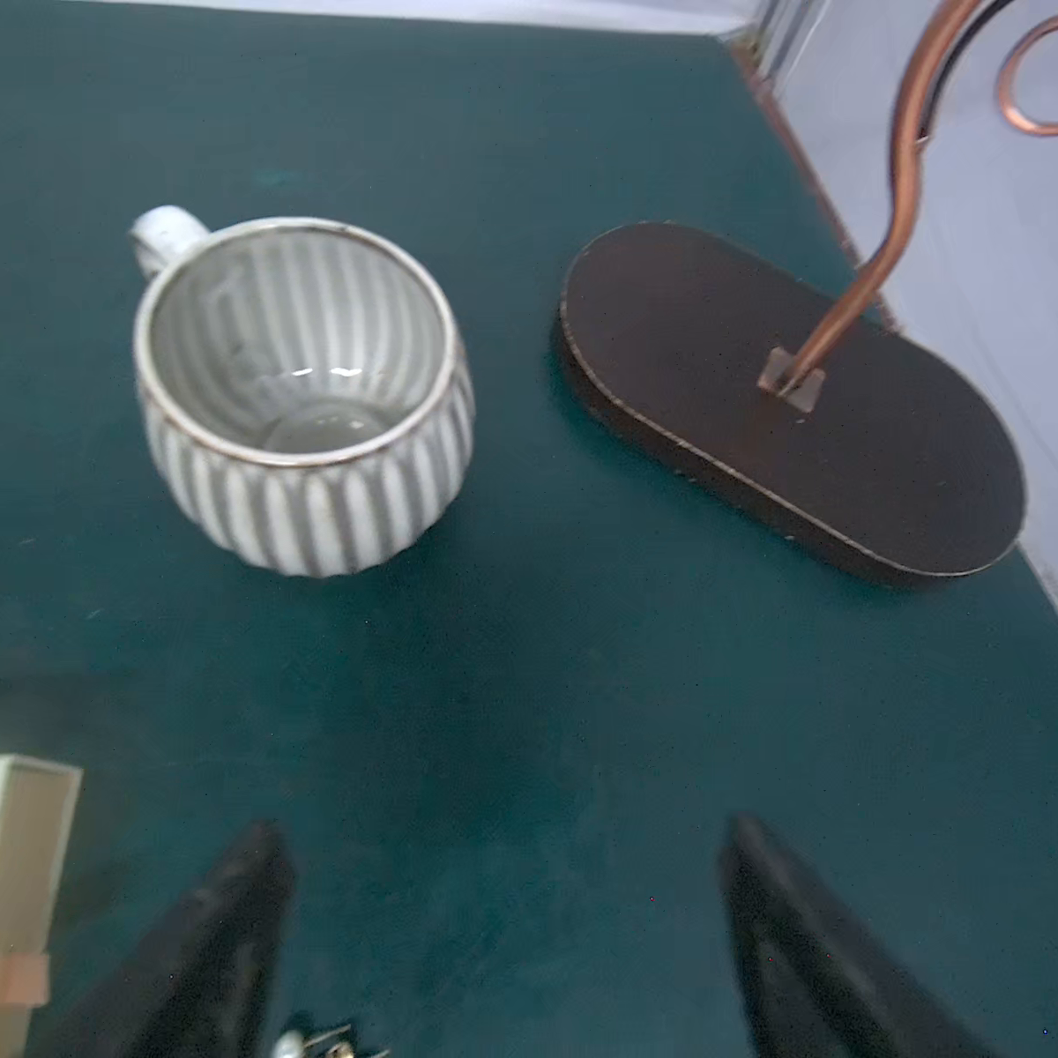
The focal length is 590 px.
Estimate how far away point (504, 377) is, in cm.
28.0
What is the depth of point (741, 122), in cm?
40.5
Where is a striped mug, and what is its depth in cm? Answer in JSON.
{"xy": [302, 394], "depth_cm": 23.0}
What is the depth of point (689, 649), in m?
0.237
